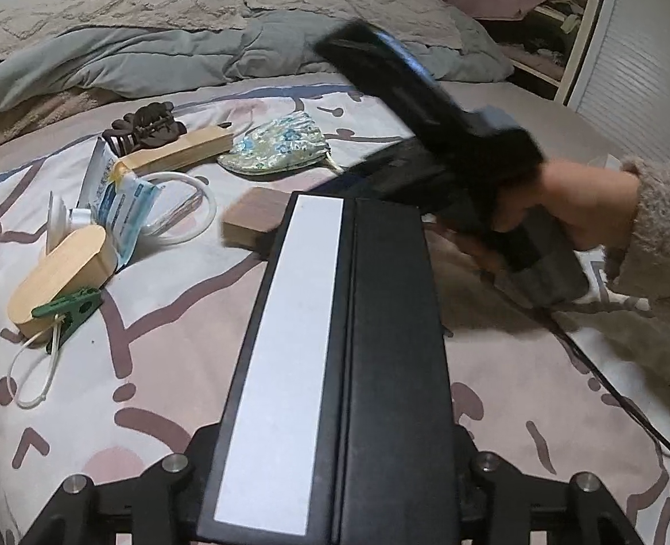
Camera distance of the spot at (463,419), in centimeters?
approx. 16.3 cm
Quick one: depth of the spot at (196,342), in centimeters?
approx. 17.7 cm
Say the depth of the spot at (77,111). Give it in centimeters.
approx. 44.9 cm
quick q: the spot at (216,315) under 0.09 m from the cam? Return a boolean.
false
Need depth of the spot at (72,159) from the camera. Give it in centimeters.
approx. 26.4 cm
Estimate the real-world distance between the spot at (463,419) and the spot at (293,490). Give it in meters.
approx. 0.128 m
